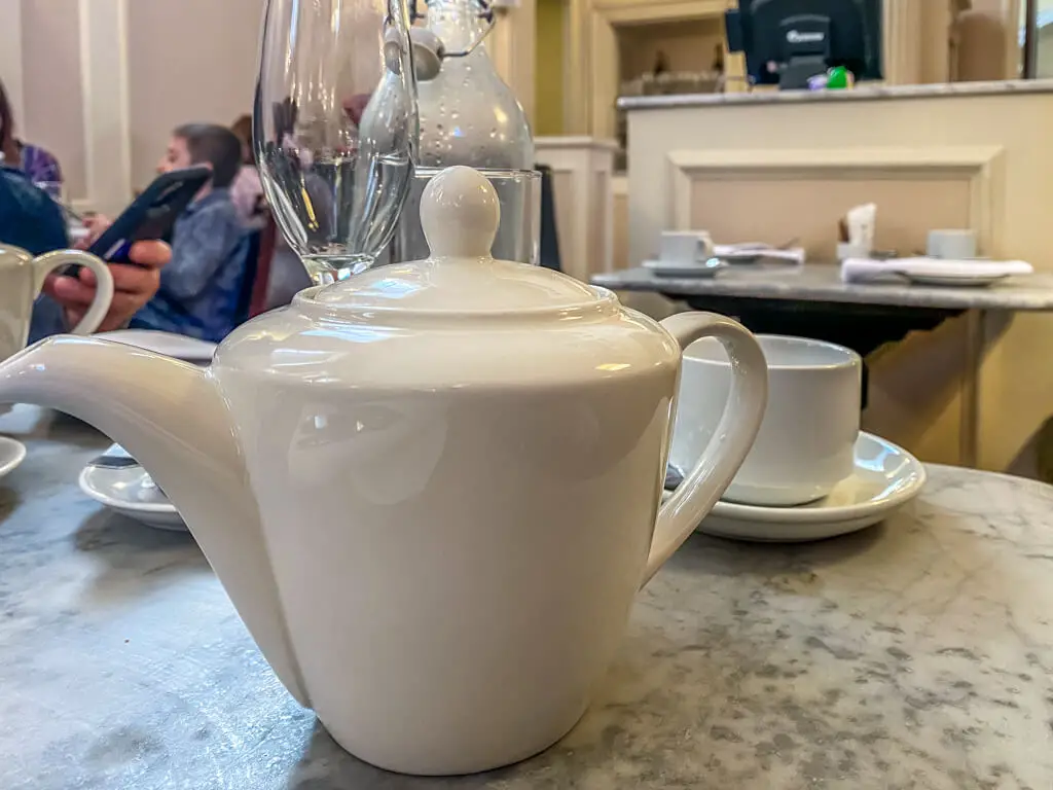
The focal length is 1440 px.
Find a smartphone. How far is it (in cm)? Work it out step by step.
Pixel: (150, 213)
Edge pixels: (66, 273), (209, 168)
Size in pixels = sqrt((209 - 66)**2 + (273 - 168)**2) = 177 px
Physical size ~ 13.0 cm
Distance from the camera = focal length * physical size / size in pixels = 1440 * 13.0 / 177 = 105.8 cm
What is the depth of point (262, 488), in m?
0.59
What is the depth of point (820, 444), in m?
0.79
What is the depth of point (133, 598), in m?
0.73
